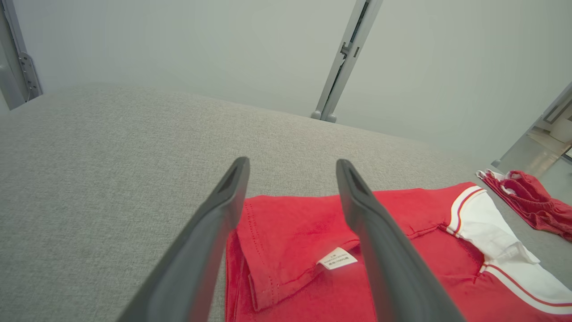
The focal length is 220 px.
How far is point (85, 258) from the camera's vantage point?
162 mm

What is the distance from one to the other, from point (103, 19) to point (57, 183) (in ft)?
2.192

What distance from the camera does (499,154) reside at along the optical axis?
1.100 meters

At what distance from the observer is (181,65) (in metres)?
0.720

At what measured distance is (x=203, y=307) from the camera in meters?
0.059

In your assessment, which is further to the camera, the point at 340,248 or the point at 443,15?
the point at 443,15

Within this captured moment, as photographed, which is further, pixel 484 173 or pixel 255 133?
pixel 484 173

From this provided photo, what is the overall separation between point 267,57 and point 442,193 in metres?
0.632

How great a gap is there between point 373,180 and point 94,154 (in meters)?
0.370

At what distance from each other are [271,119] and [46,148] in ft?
1.027

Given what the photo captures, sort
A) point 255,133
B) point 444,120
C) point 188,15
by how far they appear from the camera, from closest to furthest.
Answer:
point 255,133 → point 188,15 → point 444,120

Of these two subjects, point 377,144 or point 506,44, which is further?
point 506,44

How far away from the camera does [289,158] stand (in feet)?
1.061

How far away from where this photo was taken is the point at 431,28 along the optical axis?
0.724 meters

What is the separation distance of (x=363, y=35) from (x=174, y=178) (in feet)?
2.441

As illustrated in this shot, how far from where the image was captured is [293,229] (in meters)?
0.213

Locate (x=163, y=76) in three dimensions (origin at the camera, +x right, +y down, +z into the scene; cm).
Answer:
(-41.3, -25.9, 73.2)

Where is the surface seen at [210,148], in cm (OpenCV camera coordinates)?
(-10.1, -0.6, 29.5)

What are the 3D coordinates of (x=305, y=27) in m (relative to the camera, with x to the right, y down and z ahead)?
(0.065, -0.399, 0.689)

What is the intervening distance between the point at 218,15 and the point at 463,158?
797 millimetres

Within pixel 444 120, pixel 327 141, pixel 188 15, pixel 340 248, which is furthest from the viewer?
pixel 444 120

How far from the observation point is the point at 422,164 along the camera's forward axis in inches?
17.09

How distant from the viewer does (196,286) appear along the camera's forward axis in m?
0.056
